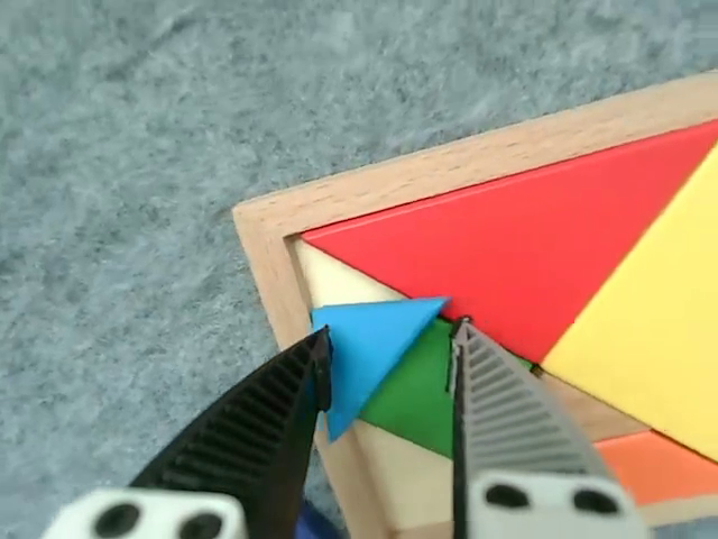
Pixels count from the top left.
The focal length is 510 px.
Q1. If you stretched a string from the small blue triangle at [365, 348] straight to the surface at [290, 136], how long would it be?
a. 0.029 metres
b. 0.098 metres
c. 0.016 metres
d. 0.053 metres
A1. d

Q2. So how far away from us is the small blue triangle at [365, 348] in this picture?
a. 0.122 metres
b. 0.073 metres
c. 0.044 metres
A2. a

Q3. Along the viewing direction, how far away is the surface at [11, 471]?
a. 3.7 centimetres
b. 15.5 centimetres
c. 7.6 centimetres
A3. b

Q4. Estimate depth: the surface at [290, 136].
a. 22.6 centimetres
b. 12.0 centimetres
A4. b

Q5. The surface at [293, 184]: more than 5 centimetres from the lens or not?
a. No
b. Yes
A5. b

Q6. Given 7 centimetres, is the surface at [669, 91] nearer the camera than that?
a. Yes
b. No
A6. b

